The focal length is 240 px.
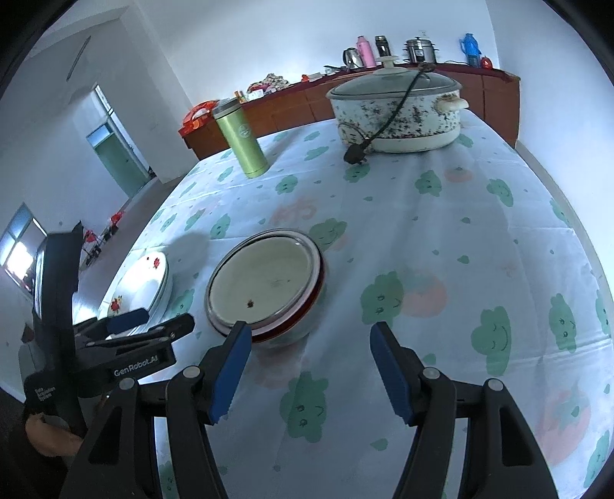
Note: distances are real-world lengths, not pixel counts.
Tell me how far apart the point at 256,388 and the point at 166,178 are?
14.519 feet

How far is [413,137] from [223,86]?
288.0 centimetres

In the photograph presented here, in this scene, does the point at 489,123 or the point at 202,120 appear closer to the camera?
the point at 489,123

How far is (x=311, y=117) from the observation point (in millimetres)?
1953

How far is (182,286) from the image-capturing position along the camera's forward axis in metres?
0.349

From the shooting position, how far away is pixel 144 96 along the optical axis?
7.022ft

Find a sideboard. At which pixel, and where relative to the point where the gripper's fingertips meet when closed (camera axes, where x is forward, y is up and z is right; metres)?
[309,105], offset (1.721, 1.530, -0.006)

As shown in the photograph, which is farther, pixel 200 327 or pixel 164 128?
pixel 164 128

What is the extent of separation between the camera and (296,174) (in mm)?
447

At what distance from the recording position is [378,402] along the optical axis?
170 millimetres

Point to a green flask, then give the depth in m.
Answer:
(242, 142), 0.444 m

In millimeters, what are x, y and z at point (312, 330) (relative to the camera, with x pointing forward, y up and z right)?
(233, -67, 3)

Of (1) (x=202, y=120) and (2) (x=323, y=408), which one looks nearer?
(2) (x=323, y=408)

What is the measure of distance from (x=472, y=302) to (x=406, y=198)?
0.177 meters

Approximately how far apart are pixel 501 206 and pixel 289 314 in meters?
0.317

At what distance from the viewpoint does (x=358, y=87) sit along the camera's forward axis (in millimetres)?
354

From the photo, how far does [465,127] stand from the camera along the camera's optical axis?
0.398 meters

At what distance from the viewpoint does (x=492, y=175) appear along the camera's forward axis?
0.282 metres

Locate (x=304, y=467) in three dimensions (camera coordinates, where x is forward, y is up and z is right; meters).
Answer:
(0.149, -0.177, -0.005)

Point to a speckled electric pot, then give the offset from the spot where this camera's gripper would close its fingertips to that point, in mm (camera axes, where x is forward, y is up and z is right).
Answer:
[399,109], offset (169, 284, 143)
